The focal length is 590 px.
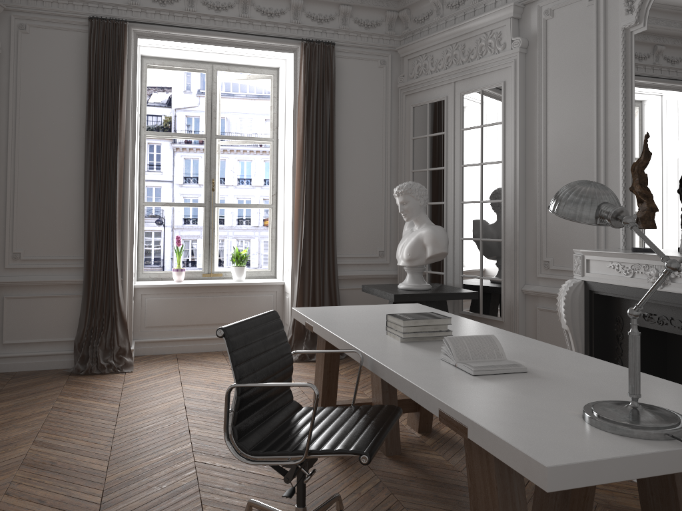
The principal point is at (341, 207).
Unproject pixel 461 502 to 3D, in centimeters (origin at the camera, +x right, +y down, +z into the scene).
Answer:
(56, 138, 276)

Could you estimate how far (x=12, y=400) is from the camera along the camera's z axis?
4239mm

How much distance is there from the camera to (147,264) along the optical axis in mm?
8766

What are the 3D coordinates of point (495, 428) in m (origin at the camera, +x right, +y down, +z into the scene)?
(0.42, 0.60, 1.59)

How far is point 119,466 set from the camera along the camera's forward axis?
3.13 meters

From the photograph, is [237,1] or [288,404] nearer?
[288,404]

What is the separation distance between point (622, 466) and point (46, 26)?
5.50 metres

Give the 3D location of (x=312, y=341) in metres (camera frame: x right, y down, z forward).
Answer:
(-0.28, 1.29, 5.68)

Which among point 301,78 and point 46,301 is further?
point 301,78

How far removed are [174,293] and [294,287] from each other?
121 centimetres

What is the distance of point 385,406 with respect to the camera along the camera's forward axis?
239cm

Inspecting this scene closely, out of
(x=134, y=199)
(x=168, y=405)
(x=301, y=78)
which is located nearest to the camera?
(x=168, y=405)

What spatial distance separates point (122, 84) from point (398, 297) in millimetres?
3113

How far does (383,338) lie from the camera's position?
2.83m

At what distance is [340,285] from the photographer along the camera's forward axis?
5995mm

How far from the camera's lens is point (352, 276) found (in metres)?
5.99

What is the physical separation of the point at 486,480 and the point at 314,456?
0.57 metres

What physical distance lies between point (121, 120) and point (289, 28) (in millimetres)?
1861

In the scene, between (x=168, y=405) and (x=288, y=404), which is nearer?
(x=288, y=404)

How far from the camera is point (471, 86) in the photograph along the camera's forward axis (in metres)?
5.31

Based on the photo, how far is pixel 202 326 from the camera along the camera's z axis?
5913 millimetres

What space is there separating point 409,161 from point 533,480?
4.76m

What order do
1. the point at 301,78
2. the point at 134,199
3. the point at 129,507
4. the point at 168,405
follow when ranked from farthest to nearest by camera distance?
the point at 301,78 > the point at 134,199 > the point at 168,405 > the point at 129,507
